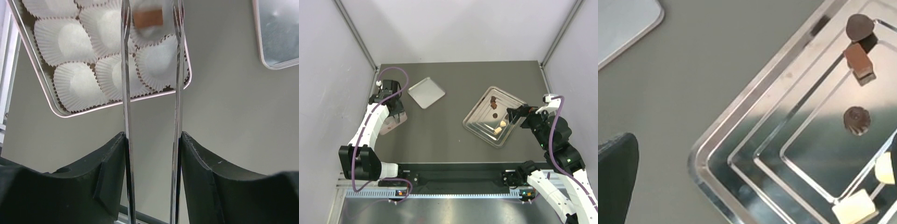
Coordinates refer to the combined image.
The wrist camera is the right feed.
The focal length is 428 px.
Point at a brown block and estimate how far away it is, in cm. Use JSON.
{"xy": [859, 60], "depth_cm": 47.3}
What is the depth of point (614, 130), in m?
0.561
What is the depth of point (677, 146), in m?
0.518
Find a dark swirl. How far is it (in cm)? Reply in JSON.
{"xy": [857, 120], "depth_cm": 44.8}
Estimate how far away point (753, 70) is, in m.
0.533
